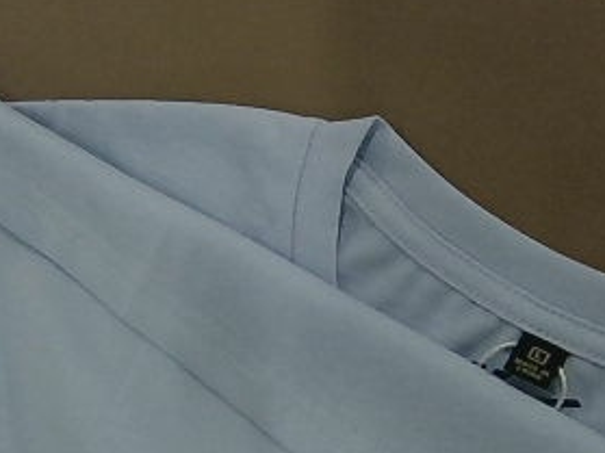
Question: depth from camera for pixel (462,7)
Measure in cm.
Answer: 32.1 centimeters from the camera.

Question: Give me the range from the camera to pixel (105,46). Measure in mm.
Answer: Pixel (105,46) sits about 373 millimeters away.

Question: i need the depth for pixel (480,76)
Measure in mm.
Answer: 316 millimeters.

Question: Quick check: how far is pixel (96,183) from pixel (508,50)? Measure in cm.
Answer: Roughly 15.0 centimeters.

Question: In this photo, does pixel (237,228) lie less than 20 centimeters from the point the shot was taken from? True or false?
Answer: false

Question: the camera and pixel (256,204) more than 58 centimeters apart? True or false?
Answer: false

